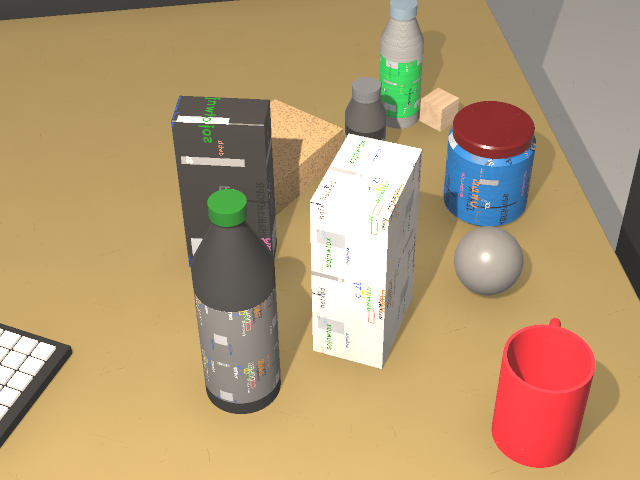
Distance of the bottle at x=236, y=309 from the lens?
864 millimeters from the camera.
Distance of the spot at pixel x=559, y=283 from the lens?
1070 millimeters from the camera.
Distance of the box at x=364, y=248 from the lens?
897 millimeters from the camera.
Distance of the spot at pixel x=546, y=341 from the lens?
906 millimeters from the camera.
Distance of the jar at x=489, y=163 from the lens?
1071 millimeters from the camera.
